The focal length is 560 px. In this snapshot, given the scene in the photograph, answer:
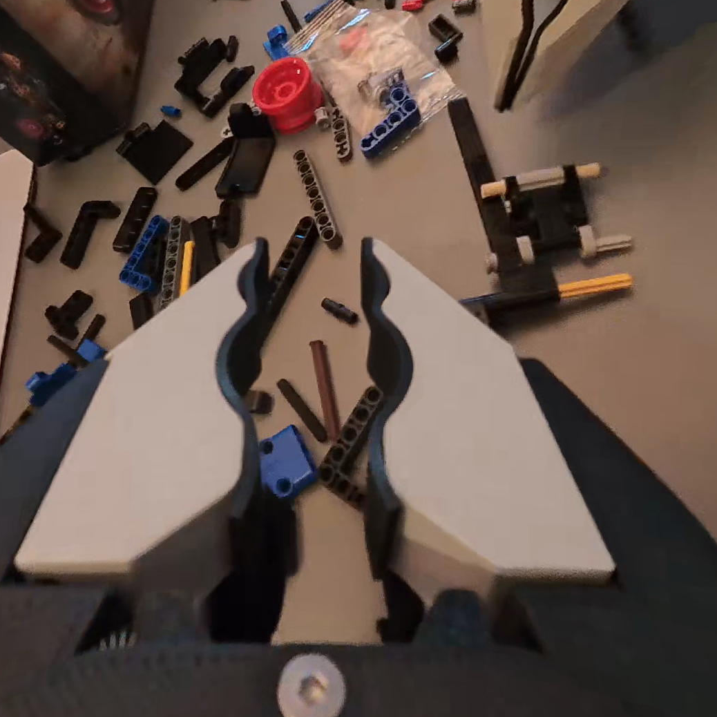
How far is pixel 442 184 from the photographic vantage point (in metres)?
0.228

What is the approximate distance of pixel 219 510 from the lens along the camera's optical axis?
70mm

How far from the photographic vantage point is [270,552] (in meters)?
0.203

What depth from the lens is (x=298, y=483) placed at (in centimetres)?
20.2

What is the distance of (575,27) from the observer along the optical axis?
0.529ft

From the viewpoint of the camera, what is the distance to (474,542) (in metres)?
0.069

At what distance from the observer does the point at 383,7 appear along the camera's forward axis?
27.2 cm

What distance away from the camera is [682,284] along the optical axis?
0.185m

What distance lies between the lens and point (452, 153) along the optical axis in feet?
0.756

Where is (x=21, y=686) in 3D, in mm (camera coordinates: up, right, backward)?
(-29, -30, -51)
